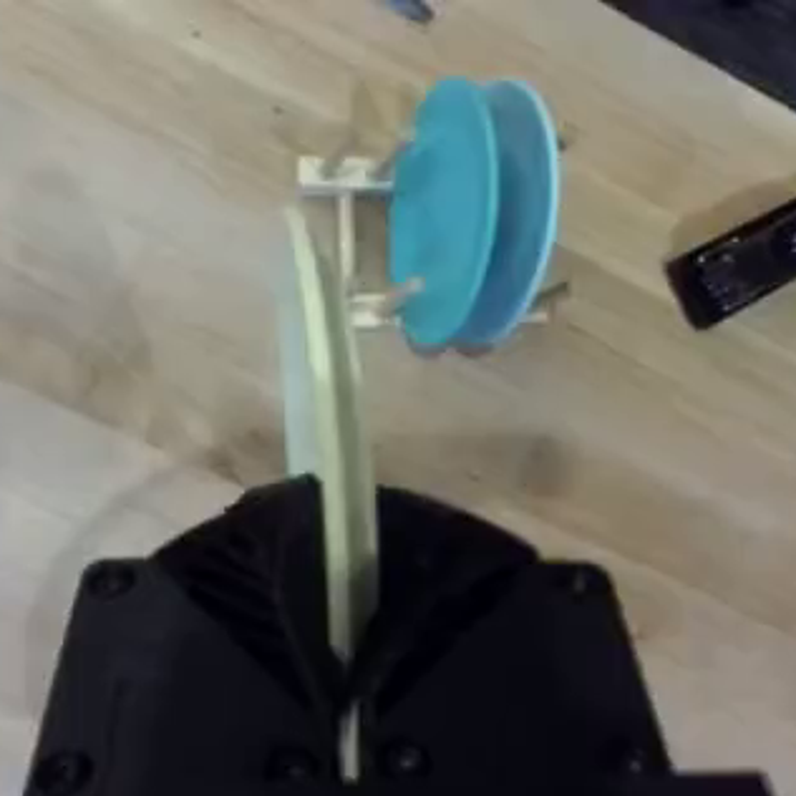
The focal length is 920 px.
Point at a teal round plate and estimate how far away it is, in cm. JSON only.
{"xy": [444, 175], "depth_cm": 39.3}
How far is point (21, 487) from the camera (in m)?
0.429
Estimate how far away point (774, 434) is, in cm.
50.7
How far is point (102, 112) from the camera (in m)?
0.444
